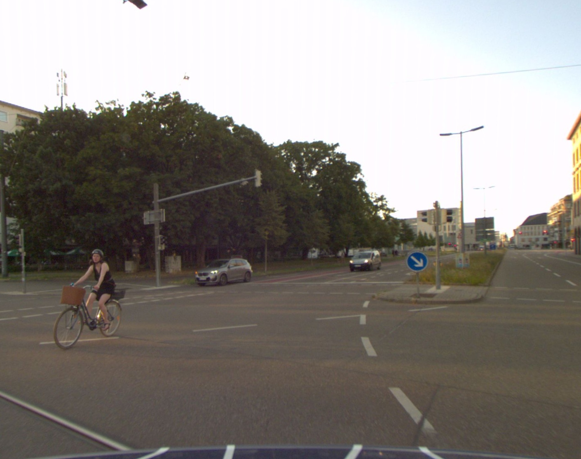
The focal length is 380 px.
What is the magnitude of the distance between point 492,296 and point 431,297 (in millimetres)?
2497

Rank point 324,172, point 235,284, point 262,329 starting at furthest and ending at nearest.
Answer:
point 324,172 → point 235,284 → point 262,329

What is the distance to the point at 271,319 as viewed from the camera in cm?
974

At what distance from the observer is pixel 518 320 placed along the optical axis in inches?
385

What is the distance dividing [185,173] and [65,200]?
918 cm

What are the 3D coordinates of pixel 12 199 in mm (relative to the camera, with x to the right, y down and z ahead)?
(-23459, -2642, 28547)

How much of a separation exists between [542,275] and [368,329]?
833 inches

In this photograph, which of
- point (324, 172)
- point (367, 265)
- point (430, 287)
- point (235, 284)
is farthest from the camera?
point (324, 172)

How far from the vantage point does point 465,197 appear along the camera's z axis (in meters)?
25.0

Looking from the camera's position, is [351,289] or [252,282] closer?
[351,289]

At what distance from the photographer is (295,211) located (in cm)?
4099

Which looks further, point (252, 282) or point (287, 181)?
point (287, 181)

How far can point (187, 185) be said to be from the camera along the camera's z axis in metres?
27.2

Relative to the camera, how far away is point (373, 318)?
9774 mm

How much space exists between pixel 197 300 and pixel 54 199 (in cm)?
1604

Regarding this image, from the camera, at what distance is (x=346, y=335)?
7.73m

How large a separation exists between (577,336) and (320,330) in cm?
488

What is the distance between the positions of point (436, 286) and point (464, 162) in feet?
35.0

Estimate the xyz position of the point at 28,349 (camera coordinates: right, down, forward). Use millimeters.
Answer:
(-4956, 2249, 6233)

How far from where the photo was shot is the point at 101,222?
23.9 m

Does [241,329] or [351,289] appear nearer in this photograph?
[241,329]

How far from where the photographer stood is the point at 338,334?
7763mm

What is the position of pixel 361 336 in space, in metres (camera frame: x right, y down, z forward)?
(1.36, 2.14, 7.68)
